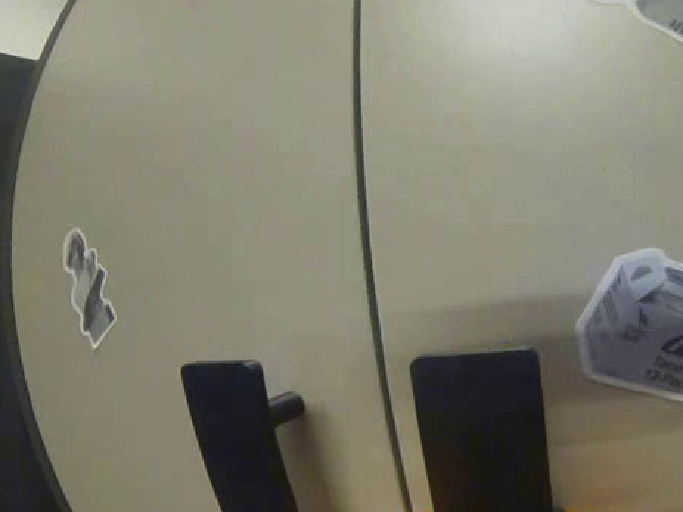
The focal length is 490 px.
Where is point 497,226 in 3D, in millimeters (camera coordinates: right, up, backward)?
(45, 10, -132)

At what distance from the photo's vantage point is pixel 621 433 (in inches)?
4.35

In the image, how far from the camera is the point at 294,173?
6.51 inches

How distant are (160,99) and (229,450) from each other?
177mm

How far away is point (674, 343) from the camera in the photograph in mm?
105

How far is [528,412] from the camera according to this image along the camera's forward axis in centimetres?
9.5

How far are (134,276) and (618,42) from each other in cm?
21.4

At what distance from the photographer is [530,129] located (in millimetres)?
130

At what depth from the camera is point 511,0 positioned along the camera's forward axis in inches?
5.35

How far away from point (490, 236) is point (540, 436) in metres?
0.067

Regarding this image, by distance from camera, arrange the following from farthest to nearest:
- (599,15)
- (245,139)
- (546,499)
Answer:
(245,139) → (599,15) → (546,499)

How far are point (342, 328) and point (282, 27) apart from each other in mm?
140

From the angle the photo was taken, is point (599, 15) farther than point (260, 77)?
No

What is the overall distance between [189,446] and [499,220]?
164 mm

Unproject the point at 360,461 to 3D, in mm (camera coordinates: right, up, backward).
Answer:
(3, -78, -148)

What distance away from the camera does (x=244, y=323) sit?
170mm

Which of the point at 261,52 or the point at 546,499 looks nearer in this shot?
the point at 546,499

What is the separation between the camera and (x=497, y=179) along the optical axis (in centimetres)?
13.3

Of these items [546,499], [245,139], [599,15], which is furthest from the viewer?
[245,139]

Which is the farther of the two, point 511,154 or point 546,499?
point 511,154

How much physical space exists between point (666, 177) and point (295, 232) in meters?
0.120

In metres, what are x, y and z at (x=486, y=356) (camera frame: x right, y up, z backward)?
(0.032, -0.025, -0.099)

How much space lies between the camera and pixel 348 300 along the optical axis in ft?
0.500
